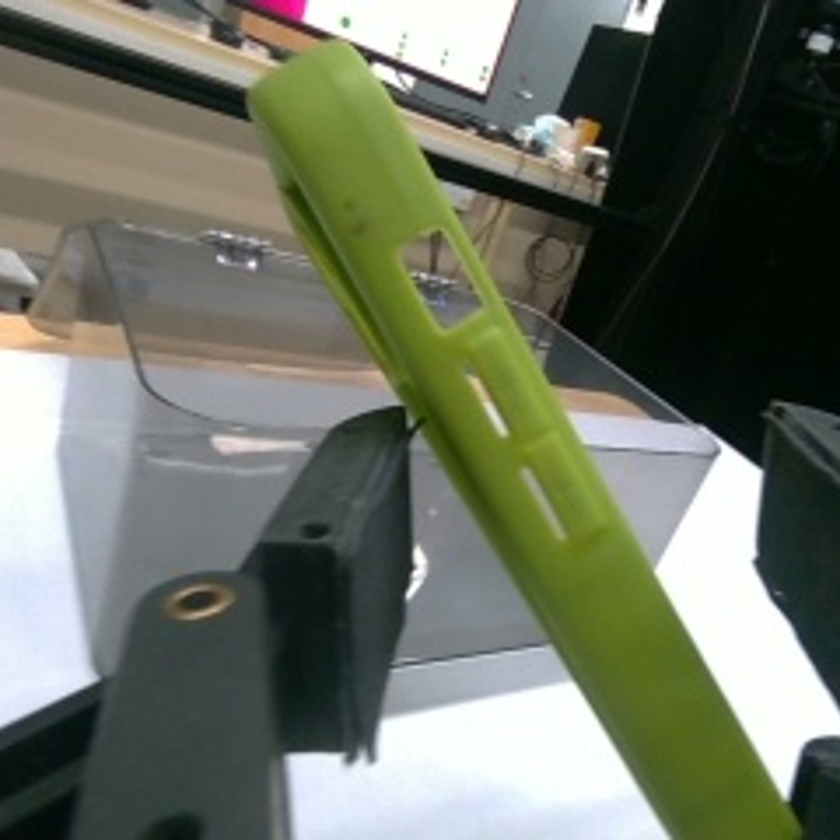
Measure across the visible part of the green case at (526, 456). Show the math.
True size ≈ 1.5 cm
Edges: (464, 492), (571, 432)
Size in pixels = √((571 − 464)² + (492 − 432)²) = 123 px
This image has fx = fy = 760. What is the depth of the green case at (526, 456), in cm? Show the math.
Depth = focal length × true size ÷ size in pixels = 760 × 1.5 ÷ 123 = 9.3 cm
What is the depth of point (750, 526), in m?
0.52
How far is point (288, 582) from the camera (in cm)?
6.9
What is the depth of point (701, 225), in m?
1.50
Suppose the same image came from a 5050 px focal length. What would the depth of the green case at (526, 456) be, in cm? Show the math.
Depth = focal length × true size ÷ size in pixels = 5050 × 1.5 ÷ 123 = 61.6 cm
